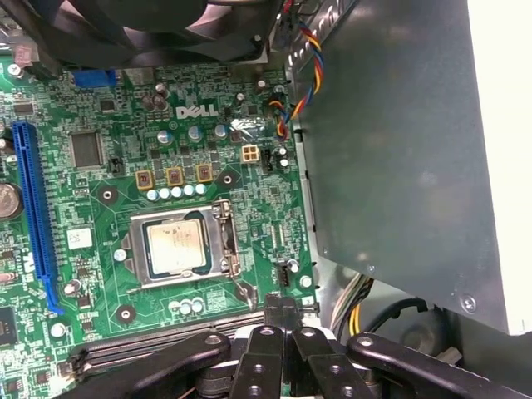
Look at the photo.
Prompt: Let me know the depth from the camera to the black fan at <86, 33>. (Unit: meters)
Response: It's 0.138 meters away.

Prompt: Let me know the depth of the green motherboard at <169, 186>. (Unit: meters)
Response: It's 0.211 meters away.

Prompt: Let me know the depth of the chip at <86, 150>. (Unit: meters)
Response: It's 0.200 meters away.

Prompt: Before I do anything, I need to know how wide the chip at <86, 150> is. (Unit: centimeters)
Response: My estimate is 1.7 centimeters.

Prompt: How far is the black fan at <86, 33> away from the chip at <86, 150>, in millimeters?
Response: Roughly 81 millimeters.

